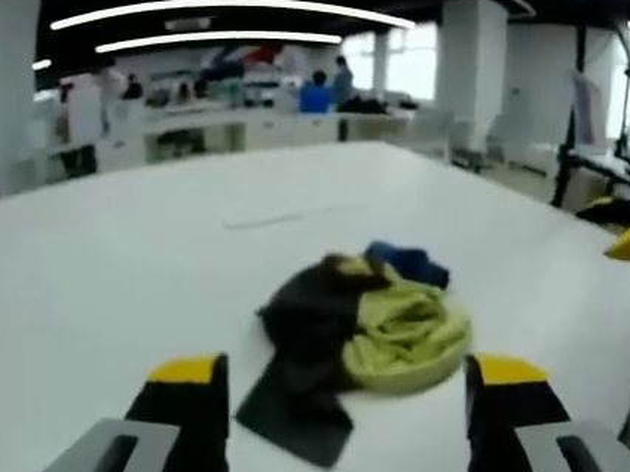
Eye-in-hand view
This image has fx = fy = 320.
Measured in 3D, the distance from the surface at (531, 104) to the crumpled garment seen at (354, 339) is 503.8 centimetres.
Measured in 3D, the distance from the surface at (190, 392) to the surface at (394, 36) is 644.2 centimetres.
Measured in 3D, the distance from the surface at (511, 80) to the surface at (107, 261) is 539.6 centimetres.
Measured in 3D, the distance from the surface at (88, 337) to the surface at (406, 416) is 33.1 centimetres.
